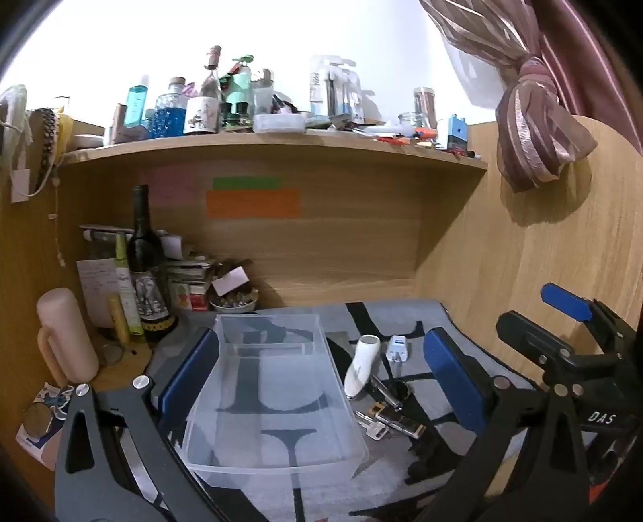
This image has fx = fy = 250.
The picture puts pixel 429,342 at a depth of 0.101 m.
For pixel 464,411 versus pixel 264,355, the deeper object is pixel 264,355.
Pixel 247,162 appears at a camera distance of 0.480 m.
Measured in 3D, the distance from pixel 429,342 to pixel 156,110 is 0.433 m.
